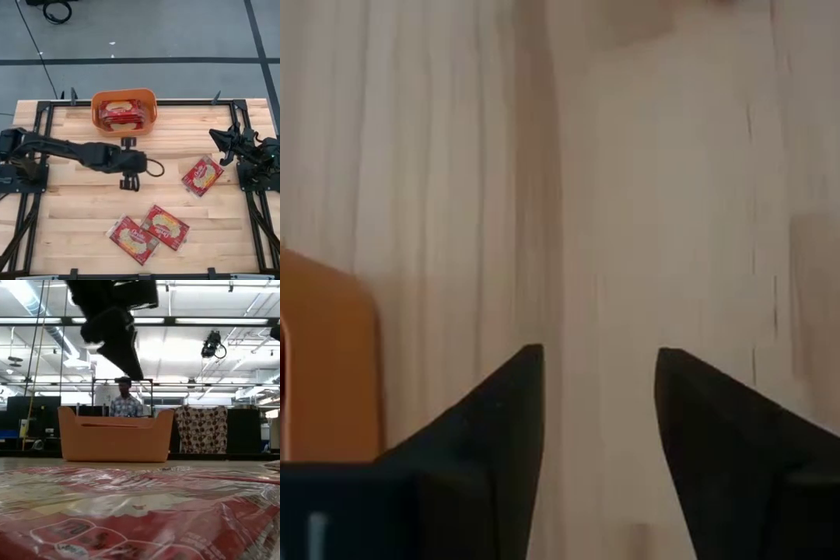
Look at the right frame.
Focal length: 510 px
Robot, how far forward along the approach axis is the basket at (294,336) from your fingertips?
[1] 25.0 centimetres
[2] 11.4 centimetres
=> [2]
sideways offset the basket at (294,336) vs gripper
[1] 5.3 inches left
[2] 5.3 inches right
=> [1]
